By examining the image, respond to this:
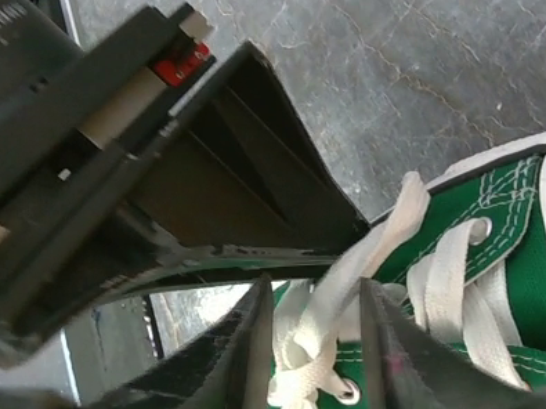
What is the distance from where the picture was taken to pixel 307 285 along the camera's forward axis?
180mm

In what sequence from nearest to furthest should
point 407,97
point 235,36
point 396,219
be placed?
1. point 396,219
2. point 407,97
3. point 235,36

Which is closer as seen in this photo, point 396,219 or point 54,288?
point 54,288

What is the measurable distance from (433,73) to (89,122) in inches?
5.46

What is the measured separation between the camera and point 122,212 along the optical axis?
0.13 m

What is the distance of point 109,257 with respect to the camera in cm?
12.8

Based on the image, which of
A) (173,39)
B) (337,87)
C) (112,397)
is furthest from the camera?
(337,87)

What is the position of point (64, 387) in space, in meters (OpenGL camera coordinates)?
(-0.167, -0.147, -0.446)

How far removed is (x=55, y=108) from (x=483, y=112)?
0.479 feet

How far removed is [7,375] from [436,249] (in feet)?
1.64

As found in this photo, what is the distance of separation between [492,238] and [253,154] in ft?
0.24

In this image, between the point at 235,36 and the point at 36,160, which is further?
the point at 235,36

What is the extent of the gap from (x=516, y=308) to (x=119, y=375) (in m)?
0.31

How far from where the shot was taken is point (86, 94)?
0.397 feet

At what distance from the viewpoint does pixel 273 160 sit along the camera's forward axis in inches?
6.54

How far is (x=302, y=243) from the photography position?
16.5cm

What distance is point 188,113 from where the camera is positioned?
0.14 m

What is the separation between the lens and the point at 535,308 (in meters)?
0.14

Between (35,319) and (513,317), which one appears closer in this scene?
(35,319)

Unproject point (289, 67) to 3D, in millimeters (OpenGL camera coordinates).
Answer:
(9, 67, -266)

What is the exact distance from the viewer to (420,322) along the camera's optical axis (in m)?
0.15

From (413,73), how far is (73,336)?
0.34m

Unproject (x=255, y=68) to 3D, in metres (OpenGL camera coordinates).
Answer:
(-0.005, 0.039, -0.155)
